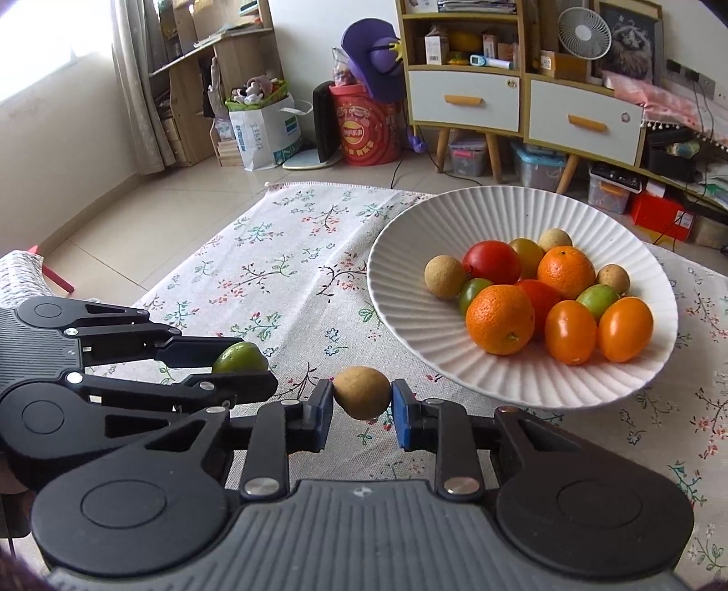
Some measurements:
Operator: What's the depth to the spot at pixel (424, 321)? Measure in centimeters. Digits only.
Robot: 18.4
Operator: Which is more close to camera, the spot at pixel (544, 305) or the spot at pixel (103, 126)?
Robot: spot at pixel (544, 305)
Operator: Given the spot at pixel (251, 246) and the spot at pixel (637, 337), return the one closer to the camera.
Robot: spot at pixel (637, 337)
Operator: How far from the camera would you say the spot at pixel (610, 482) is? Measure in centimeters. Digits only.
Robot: 4.7
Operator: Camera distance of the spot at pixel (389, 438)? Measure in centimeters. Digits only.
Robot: 17.0
